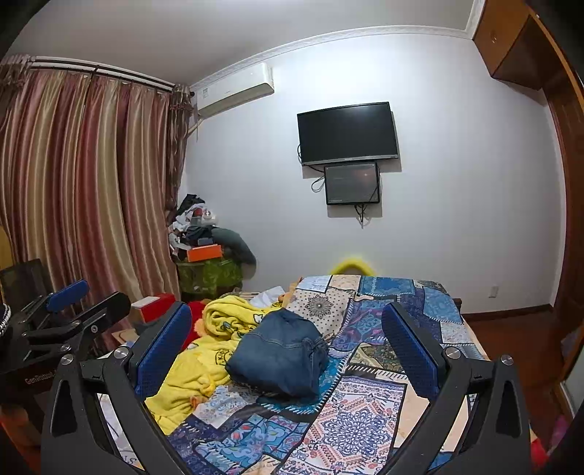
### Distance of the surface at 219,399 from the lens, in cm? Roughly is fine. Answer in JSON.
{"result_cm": 46}

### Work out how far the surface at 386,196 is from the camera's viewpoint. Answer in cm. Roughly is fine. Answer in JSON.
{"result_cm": 152}

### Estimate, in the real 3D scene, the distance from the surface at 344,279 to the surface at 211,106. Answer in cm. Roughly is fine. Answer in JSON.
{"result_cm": 210}

